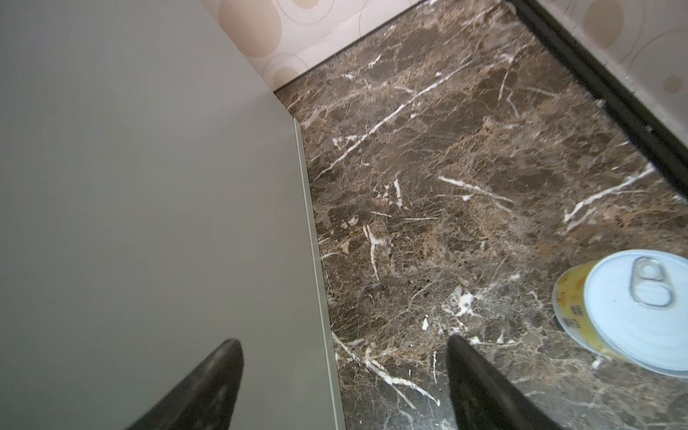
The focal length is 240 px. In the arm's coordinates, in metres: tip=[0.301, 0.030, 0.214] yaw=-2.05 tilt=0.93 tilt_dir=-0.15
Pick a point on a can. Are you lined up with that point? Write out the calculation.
Can: pixel (620, 299)
Where the gripper would land if lowered vertically: (413, 330)
Error right in the picture ≈ 0.155 m
Error up in the picture ≈ 0.023 m
Picture right, in the arm's axes = (cos(yaw), sin(yaw)) = (cos(-2.05), sin(-2.05)) = (-0.461, -0.887)
Picture up, in the arm's axes = (-sin(yaw), cos(yaw)) = (0.887, -0.461)
Move = error right × picture right + error up × picture up = 0.155 × (-0.461, -0.887) + 0.023 × (0.887, -0.461) = (-0.051, -0.148) m
New position = tip + move = (0.301, 0.030) + (-0.051, -0.148) = (0.250, -0.118) m
Length of the move = √((-0.051)² + (-0.148)²) = 0.157 m
Lined up (within 0.02 m)? 0.157 ≥ 0.02, so no
